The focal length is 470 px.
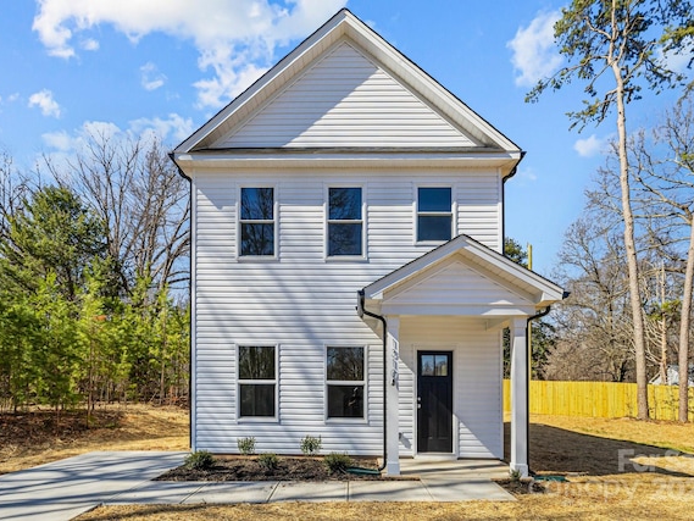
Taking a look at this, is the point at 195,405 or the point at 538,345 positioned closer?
the point at 195,405

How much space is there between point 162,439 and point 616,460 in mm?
10841

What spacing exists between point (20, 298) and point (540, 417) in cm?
1929

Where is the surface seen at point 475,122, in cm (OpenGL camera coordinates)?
(270, 291, -977)

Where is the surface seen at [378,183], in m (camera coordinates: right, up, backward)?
(0.68, 1.63, -9.85)

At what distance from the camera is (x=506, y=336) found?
25.9m

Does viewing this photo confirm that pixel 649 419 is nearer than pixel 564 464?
No

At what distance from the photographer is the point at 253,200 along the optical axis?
10.00 m

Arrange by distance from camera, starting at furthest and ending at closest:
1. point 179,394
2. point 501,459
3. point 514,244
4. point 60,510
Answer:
1. point 514,244
2. point 179,394
3. point 501,459
4. point 60,510

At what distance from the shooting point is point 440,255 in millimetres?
7969

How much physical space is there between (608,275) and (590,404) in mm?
10564

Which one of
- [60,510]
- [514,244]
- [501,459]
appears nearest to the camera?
[60,510]

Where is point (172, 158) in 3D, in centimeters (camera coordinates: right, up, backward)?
(-360, 212, -969)

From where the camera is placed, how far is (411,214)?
976 centimetres

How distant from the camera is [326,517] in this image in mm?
6076

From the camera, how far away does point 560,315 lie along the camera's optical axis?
29.5 metres

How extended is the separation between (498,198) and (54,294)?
14354 mm

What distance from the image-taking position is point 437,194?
9816mm

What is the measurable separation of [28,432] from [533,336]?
24992 millimetres

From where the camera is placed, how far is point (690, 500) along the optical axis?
7.02m

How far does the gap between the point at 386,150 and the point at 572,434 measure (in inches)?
424

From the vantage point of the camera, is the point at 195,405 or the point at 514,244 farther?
the point at 514,244

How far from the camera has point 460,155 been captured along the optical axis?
9.51 metres
